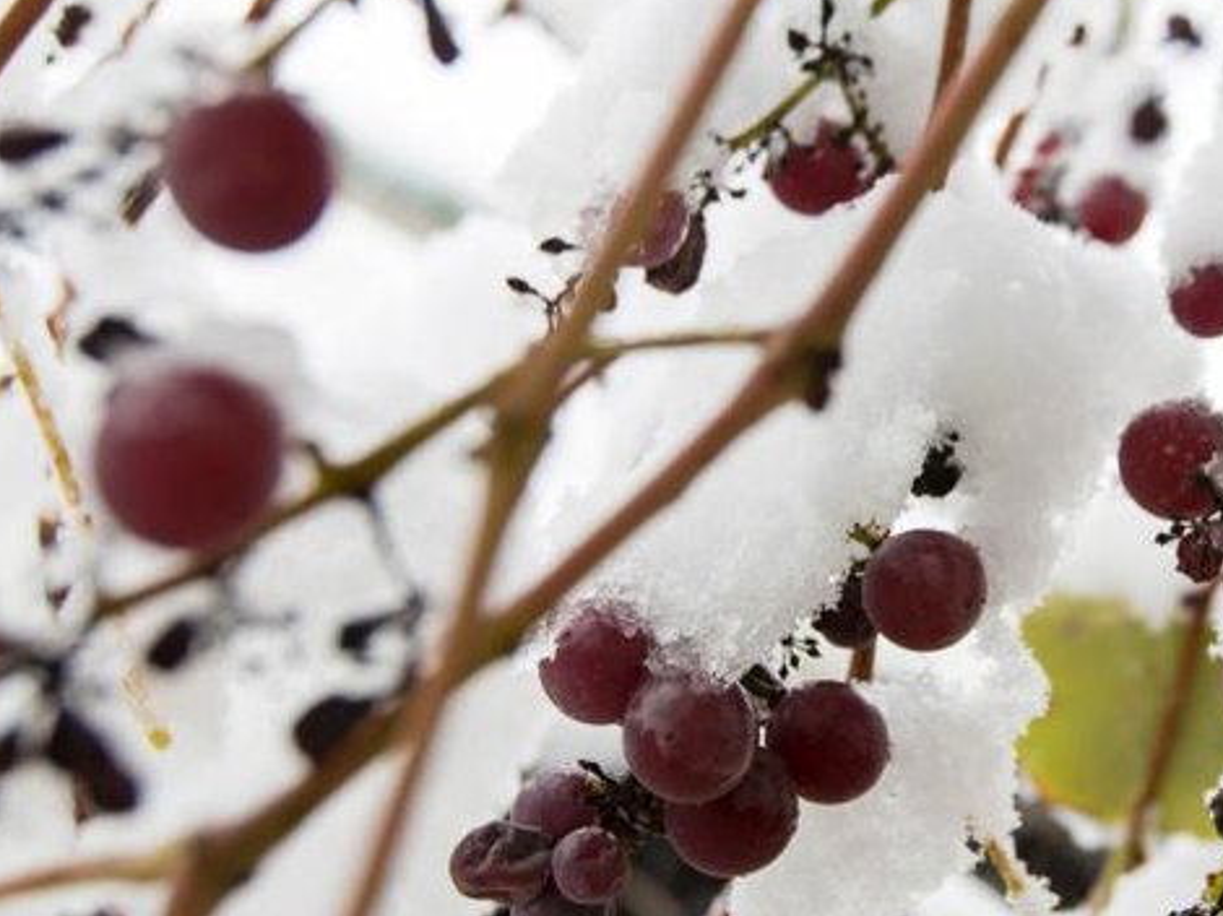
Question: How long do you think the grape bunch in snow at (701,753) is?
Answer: 2.4 in

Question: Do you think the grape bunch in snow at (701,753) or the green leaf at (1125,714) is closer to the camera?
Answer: the grape bunch in snow

